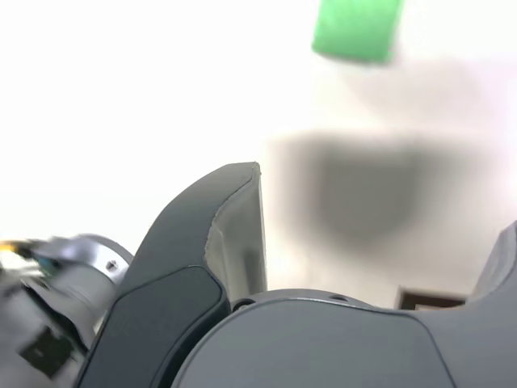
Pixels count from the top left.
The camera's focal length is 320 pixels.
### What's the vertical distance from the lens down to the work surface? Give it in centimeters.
22.8 cm

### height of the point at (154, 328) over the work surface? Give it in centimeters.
19.1 cm

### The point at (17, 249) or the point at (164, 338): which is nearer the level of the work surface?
the point at (17, 249)

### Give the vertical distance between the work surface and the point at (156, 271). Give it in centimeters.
17.8 cm

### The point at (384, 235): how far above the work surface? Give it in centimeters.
0.0 cm

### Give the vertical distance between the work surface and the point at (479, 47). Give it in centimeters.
0.0 cm

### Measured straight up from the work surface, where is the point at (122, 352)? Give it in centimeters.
19.6 cm

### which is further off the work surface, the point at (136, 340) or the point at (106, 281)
the point at (136, 340)

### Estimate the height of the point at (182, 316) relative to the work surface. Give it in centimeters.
18.7 cm

